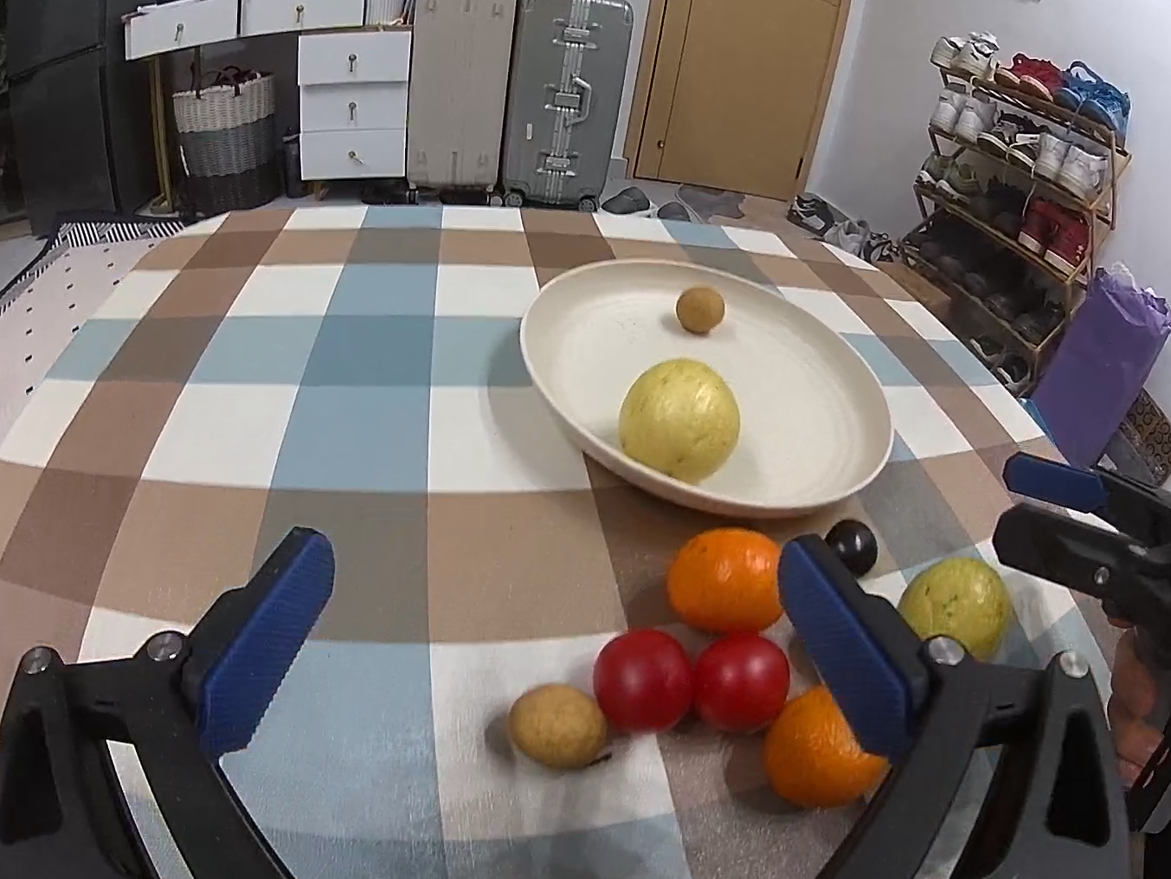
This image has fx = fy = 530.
If this image were projected onto a see-through screen, is the white plate at (816, 416) on the left or right for viewers on the projector's side?
right
Printing this photo line by line beginning at the top, would the yellow fruit at (681, 420) start printing earlier than the small brown round fruit at (556, 725)?
yes
Adding atmospheric haze in post, where far objects fade toward gray, which of the small brown round fruit at (556, 725) or the yellow fruit at (681, 420) would keep more of its original color?
the small brown round fruit
